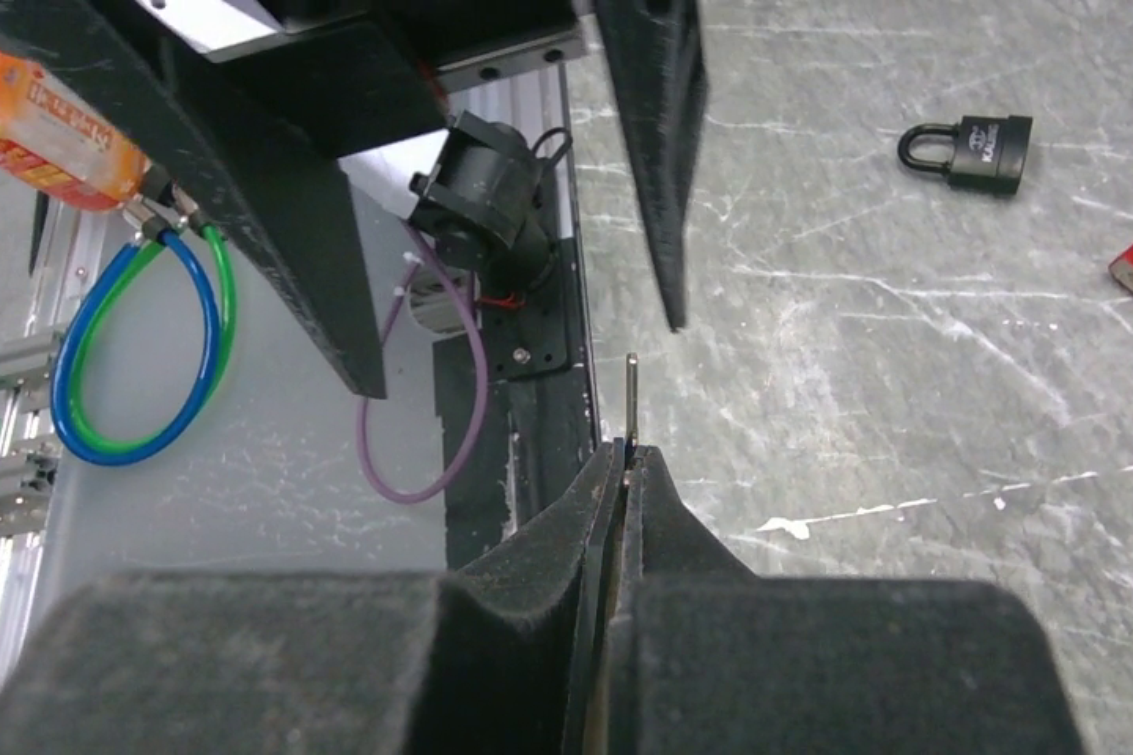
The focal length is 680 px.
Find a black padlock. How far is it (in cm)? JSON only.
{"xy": [984, 169], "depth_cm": 48.2}
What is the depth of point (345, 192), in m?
0.208
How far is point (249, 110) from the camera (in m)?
0.173
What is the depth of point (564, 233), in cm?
57.1
